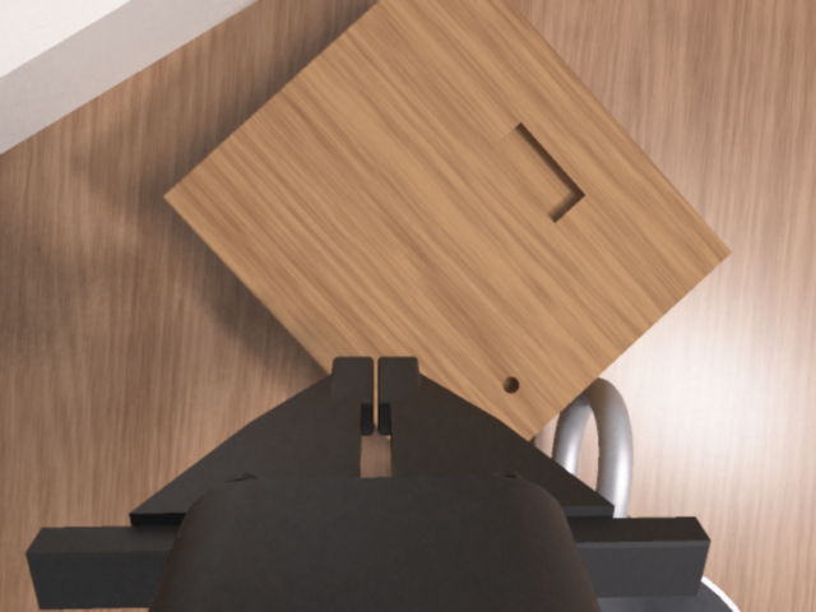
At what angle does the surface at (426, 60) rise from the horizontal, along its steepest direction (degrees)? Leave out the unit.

0

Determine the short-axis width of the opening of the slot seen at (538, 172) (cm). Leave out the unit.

1.2

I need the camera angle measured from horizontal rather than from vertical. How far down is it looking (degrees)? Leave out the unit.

87

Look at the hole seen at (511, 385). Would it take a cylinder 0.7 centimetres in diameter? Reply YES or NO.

NO.

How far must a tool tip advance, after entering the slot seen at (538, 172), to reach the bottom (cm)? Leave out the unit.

0.5

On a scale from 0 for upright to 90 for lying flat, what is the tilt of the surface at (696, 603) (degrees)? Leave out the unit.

2

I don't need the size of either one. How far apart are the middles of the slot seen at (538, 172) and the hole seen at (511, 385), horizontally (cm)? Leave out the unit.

6.1

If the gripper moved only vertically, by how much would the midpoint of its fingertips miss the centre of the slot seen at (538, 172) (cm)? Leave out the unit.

6.9

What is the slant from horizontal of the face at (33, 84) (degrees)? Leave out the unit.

90

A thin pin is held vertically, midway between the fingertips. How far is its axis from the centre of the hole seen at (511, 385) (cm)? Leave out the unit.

4.0

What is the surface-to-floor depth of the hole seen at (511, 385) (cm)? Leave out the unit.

0.5

